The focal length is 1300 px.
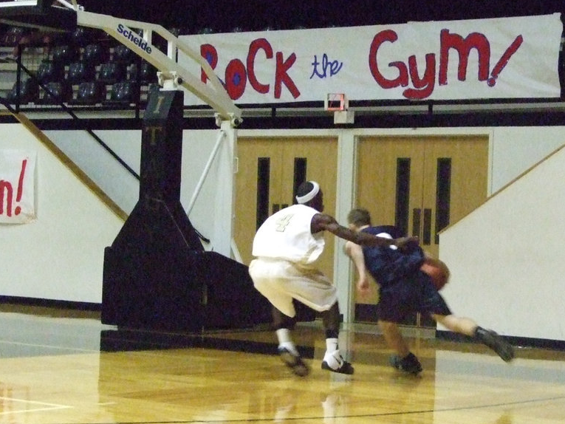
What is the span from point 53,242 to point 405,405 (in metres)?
10.7

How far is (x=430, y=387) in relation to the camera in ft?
37.6

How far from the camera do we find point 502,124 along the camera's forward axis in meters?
17.1

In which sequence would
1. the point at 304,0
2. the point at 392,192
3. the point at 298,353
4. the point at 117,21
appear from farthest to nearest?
the point at 304,0 → the point at 392,192 → the point at 117,21 → the point at 298,353

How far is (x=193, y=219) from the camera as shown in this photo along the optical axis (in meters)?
19.9

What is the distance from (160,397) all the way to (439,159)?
8713 millimetres

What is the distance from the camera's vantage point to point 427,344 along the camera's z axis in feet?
51.9

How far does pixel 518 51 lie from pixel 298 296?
644 cm

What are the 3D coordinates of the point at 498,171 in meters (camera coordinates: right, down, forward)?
(2.86, -0.54, 17.17)

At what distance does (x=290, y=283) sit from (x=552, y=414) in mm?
2951

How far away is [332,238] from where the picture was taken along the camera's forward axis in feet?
61.1

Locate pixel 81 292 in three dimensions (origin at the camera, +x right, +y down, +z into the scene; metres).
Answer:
(-2.99, 1.19, 19.47)

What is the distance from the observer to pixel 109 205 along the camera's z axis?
18.9 m

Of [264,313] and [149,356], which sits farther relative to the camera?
[264,313]

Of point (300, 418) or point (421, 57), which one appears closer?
point (300, 418)

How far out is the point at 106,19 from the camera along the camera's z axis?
15.2m

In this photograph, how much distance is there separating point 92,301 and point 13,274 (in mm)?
1721

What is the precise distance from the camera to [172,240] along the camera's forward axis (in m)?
15.8

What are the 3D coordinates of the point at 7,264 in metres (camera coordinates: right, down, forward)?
(-4.28, 0.81, 20.38)

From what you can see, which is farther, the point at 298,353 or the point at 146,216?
the point at 146,216

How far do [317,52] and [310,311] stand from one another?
13.0 ft

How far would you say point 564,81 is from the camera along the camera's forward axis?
16761 mm

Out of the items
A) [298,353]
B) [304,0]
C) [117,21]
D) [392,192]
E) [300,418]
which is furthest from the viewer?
[304,0]
